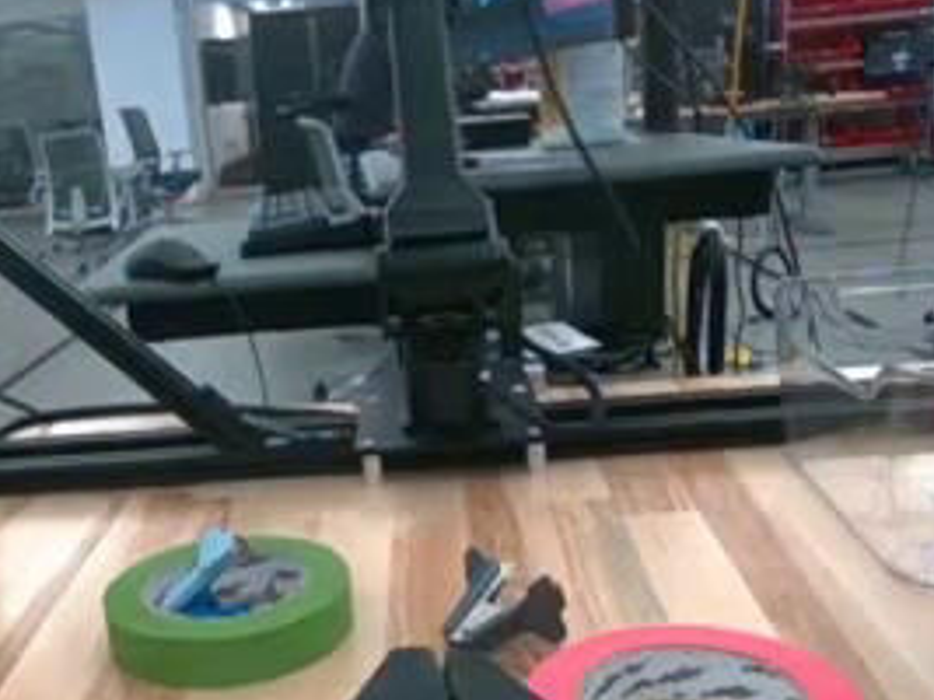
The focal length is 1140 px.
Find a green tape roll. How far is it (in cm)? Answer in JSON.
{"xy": [187, 652], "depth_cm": 50.5}
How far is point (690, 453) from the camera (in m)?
0.734
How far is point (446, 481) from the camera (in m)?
0.729
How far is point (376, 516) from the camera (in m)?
0.687
